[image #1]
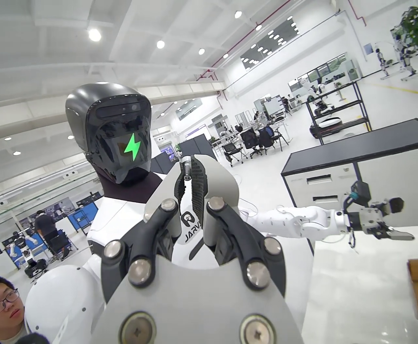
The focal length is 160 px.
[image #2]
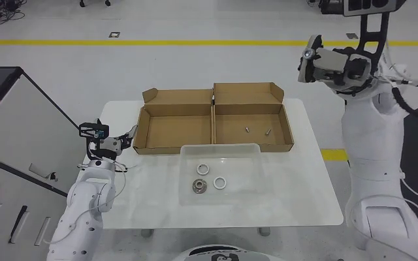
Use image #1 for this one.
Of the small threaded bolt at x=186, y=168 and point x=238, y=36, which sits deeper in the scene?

Point x=238, y=36

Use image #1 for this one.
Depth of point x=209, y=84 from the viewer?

20.0 ft

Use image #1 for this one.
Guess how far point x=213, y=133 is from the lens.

18.4 ft

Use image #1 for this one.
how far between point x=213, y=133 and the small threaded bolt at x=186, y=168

18.4 ft

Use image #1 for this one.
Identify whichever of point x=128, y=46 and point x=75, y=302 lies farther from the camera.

Point x=128, y=46

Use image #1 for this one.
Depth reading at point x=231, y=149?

12.3 ft

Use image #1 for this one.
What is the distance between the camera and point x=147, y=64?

14.7 ft

